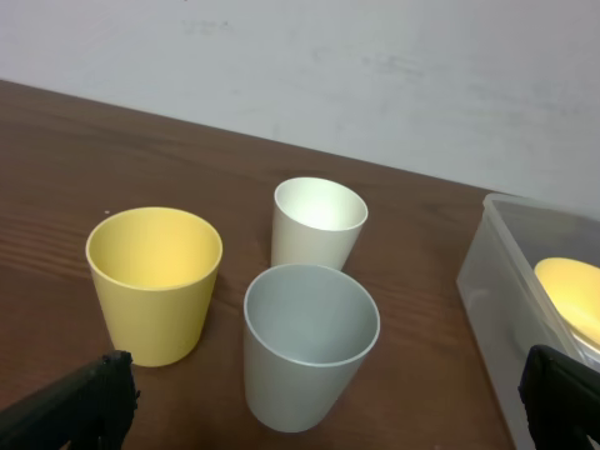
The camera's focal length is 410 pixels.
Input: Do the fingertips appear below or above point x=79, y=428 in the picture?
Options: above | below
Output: above
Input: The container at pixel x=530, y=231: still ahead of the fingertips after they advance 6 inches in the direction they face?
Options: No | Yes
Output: Yes
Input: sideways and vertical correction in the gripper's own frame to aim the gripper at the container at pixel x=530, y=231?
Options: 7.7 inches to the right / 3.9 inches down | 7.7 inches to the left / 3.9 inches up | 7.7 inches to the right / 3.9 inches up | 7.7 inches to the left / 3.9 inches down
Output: 7.7 inches to the right / 3.9 inches down
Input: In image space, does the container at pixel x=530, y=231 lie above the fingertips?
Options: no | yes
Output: yes
